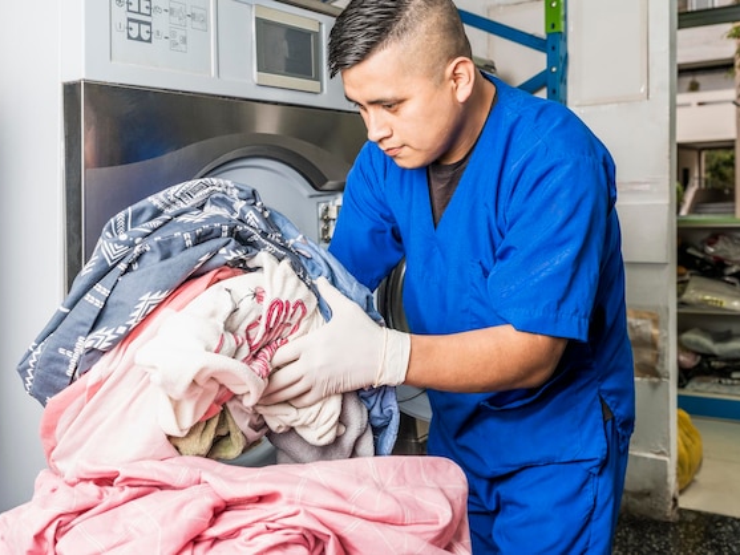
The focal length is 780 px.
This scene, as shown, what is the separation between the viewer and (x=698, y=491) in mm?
3022

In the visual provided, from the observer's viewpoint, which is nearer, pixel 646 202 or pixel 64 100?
pixel 64 100

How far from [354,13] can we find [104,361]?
61 cm

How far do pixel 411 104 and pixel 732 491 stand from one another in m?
2.51

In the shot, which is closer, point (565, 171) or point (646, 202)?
point (565, 171)

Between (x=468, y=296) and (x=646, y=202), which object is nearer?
(x=468, y=296)

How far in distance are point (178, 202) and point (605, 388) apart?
0.79 metres

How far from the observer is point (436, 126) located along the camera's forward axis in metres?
1.18

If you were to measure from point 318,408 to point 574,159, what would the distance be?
0.52 meters

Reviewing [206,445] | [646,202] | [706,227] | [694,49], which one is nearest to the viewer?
[206,445]

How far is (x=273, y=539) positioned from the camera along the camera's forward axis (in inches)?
31.6

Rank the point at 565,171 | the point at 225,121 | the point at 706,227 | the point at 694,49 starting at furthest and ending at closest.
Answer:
the point at 694,49 > the point at 706,227 > the point at 225,121 > the point at 565,171

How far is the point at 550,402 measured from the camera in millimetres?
1323

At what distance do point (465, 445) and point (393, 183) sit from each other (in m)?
0.49

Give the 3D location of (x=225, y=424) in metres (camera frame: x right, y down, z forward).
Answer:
(-0.18, 0.19, 0.99)

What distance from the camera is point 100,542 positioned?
0.81 meters

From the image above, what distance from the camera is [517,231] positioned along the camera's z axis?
1.15 meters

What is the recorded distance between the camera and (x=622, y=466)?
4.78 feet

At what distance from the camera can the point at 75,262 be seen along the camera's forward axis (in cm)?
122

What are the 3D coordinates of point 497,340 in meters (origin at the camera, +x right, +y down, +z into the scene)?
(0.18, 0.09, 1.10)

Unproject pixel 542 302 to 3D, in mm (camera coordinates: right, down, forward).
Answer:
(240, 34, 1094)

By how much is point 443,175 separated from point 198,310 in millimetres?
593

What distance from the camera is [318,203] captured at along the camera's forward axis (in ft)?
5.52
